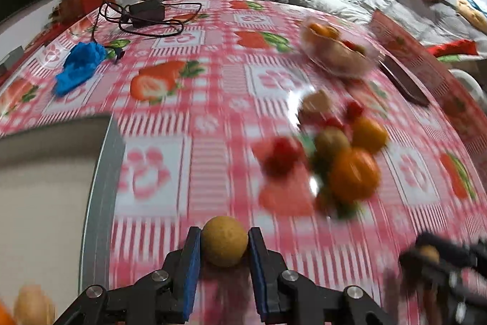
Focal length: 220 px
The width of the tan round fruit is 0.9 inches.
